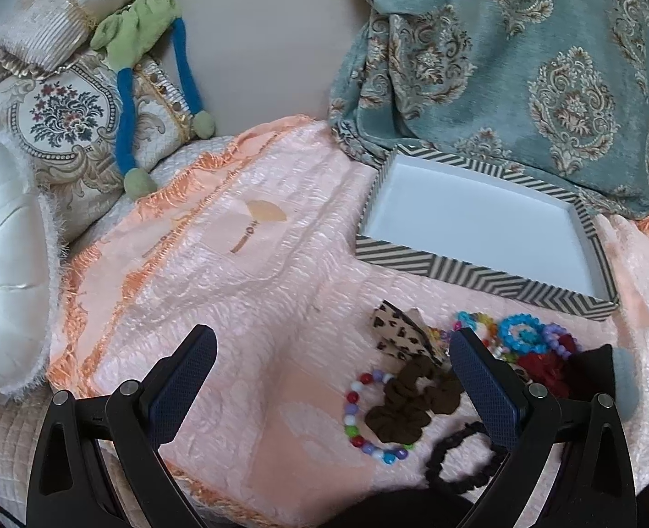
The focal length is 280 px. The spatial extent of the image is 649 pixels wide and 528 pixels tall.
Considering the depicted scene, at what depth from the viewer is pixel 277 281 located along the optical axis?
258mm

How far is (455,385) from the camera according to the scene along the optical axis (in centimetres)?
18.4

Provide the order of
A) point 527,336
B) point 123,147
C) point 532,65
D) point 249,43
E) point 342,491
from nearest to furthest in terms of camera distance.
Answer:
point 342,491
point 527,336
point 532,65
point 123,147
point 249,43

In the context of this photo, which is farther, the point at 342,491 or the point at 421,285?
the point at 421,285

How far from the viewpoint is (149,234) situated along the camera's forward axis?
361mm

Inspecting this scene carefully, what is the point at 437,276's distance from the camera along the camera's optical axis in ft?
0.891

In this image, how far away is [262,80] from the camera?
0.545m

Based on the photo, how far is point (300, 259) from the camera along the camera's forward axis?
277 mm

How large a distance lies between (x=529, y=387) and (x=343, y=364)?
17.3 cm

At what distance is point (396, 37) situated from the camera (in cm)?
34.1

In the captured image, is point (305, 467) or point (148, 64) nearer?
point (305, 467)

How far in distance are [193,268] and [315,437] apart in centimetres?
22.6

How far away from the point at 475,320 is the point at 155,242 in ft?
1.329

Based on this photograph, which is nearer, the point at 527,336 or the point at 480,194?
the point at 527,336

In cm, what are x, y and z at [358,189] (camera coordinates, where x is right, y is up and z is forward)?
(4.5, 10.0, 37.3)

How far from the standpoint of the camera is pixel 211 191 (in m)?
0.405

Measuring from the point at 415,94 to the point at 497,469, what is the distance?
0.535 m

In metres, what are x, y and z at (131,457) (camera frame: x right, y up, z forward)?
(-0.042, -0.042, 0.040)

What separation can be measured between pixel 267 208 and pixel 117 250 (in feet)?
0.795

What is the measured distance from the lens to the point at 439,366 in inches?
7.69

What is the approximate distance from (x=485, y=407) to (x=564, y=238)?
388 millimetres

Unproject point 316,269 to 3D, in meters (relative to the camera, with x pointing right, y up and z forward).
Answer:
(-0.008, -0.005, 0.273)

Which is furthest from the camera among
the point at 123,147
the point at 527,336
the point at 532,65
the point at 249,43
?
the point at 249,43
